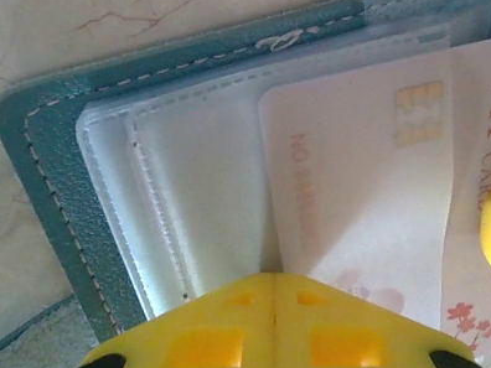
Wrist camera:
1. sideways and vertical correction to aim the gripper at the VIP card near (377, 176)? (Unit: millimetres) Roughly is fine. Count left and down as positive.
(-18, -25)
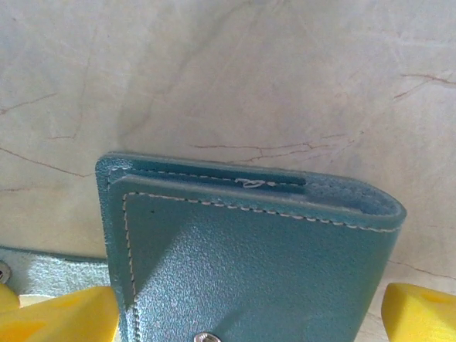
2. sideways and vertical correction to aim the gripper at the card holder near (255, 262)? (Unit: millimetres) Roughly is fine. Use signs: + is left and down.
(-1, -22)
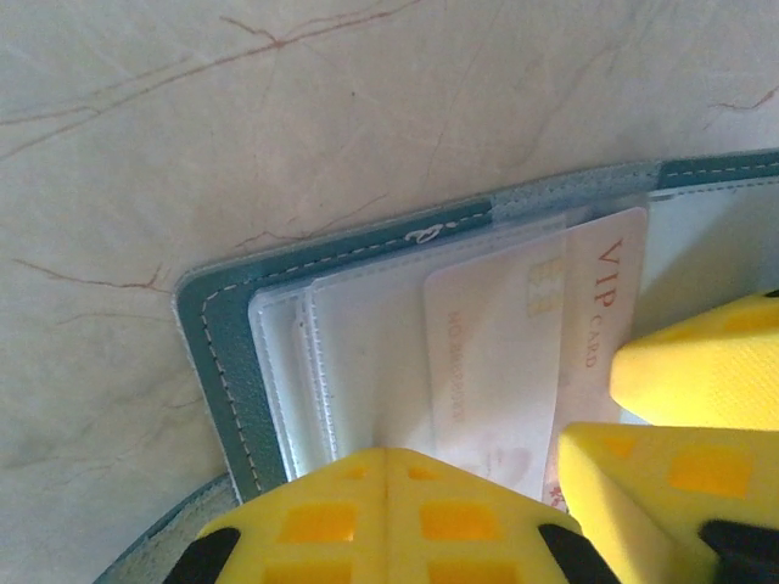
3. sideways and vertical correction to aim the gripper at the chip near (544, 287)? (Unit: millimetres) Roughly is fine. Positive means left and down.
(-31, -33)
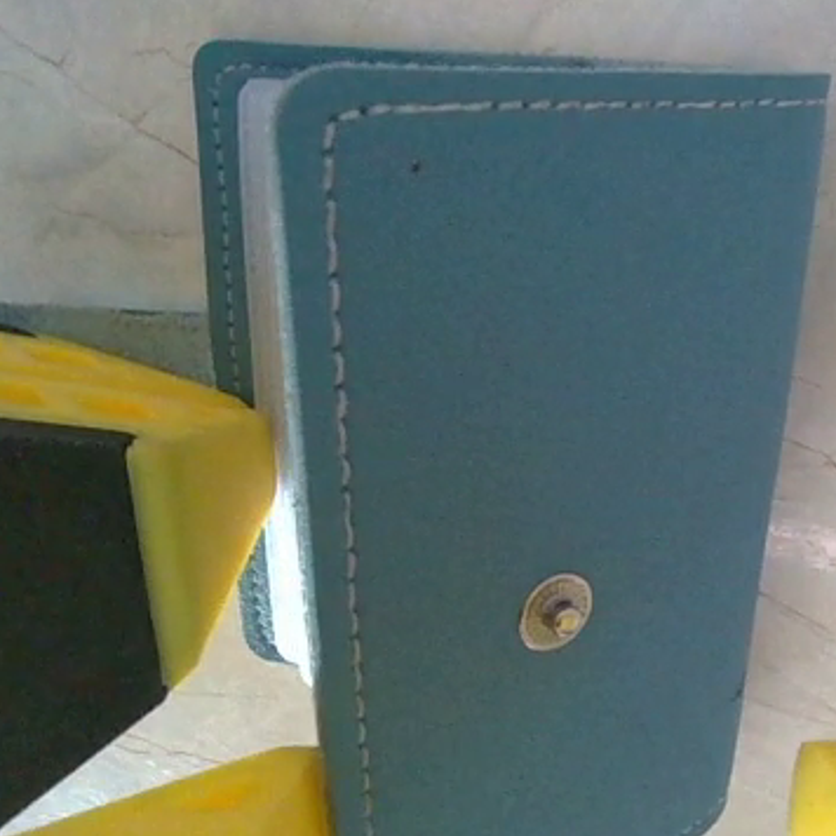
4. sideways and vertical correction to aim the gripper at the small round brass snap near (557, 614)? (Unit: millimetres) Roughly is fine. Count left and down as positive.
(+0, -14)
